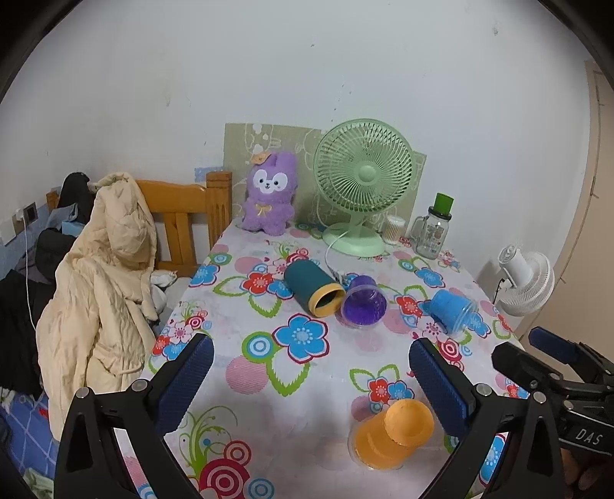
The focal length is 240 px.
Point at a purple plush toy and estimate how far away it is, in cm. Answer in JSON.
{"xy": [270, 194], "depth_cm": 57.4}
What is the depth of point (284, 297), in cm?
42.2
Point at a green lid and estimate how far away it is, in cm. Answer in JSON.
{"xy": [443, 204], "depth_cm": 55.5}
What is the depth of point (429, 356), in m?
0.09
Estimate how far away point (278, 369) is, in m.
0.29
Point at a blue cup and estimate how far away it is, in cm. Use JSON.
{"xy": [453, 311], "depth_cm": 36.0}
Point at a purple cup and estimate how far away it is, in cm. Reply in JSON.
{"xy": [363, 301], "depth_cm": 42.5}
